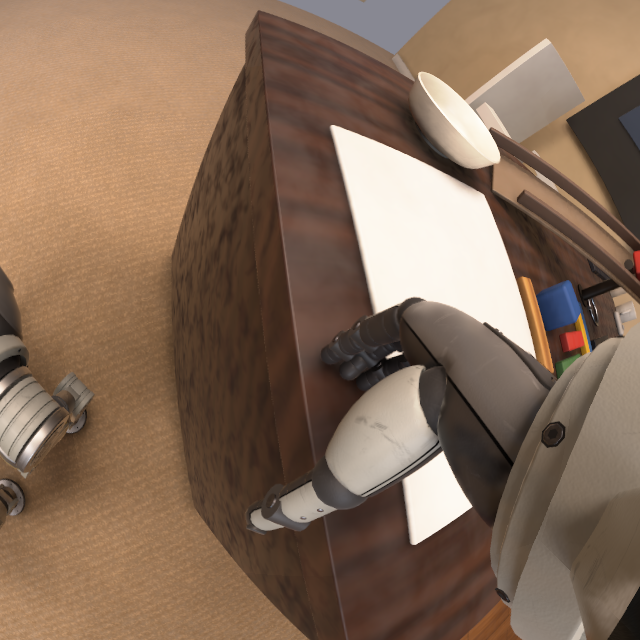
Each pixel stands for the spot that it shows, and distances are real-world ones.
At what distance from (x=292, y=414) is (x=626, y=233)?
2.334 feet

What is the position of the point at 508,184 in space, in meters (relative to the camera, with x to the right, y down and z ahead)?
(0.306, -0.220, 0.438)

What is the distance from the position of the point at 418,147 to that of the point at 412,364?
13.50 inches

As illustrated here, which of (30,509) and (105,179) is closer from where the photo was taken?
(30,509)

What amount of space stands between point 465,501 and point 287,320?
193mm

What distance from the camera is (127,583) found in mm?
554

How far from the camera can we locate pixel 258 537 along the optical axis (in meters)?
0.31

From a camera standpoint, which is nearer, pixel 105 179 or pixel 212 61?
pixel 105 179

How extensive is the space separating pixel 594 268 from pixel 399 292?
107.6 centimetres

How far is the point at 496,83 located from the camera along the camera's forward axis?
104.3cm

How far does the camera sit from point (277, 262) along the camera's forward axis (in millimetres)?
201

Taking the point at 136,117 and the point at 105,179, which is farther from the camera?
the point at 136,117

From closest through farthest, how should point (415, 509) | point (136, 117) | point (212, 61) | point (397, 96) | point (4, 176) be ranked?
point (415, 509) < point (397, 96) < point (4, 176) < point (136, 117) < point (212, 61)

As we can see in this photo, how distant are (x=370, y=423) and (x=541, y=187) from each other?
60.5cm

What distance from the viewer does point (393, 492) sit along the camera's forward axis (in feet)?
0.61

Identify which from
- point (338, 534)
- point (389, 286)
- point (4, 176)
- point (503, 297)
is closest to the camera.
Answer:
point (338, 534)

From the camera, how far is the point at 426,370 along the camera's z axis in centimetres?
8.2

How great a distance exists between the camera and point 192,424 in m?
0.61

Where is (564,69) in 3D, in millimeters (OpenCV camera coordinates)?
(1128, -1156, 881)

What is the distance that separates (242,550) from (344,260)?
0.41 metres

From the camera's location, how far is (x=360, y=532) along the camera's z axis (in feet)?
0.54

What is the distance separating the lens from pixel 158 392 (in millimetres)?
781

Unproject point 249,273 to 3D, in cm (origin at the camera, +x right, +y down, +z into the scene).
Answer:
(-6.7, -4.4, 30.2)
